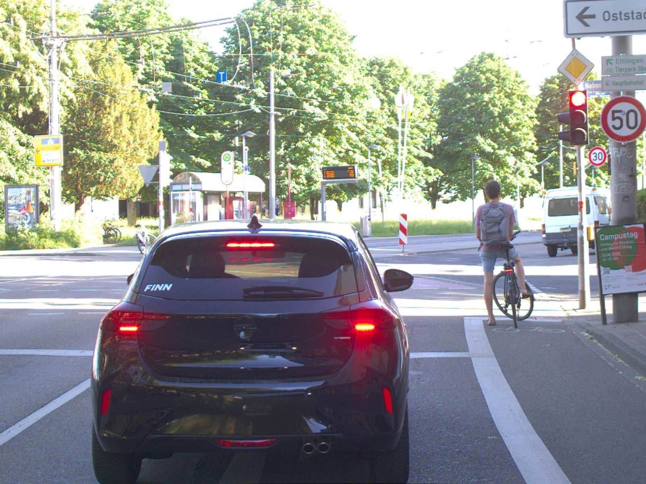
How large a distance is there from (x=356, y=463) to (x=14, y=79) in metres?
53.6

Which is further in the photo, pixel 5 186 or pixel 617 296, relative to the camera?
pixel 5 186

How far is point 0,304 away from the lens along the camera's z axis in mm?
21683

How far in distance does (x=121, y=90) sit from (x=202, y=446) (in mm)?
57991

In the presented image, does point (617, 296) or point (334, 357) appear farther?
point (617, 296)

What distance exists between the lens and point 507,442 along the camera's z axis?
29.9 ft

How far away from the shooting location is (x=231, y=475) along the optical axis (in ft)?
24.6

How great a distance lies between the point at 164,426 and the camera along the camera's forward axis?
7.02 meters

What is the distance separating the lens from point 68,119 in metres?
55.7

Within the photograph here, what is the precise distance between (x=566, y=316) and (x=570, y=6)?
4671 mm

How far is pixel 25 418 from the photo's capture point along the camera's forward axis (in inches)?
396

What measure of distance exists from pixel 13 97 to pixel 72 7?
5.34 meters

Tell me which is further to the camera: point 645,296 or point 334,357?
point 645,296

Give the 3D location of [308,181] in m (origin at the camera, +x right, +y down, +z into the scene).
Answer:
(-0.80, -3.35, 76.72)

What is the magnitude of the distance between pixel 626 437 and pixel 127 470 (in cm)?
370

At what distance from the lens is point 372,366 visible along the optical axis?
23.0 ft

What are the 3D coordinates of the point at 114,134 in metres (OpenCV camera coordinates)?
(-9.62, -4.91, 63.80)

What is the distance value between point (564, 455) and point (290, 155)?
67903 mm

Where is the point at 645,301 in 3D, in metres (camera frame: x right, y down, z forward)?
(5.20, 0.94, 22.21)

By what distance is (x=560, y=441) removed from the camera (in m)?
9.09

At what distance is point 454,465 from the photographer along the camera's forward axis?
27.2 ft

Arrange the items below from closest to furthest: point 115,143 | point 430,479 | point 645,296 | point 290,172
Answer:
point 430,479
point 645,296
point 115,143
point 290,172

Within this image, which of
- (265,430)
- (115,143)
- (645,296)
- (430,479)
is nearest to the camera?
(265,430)
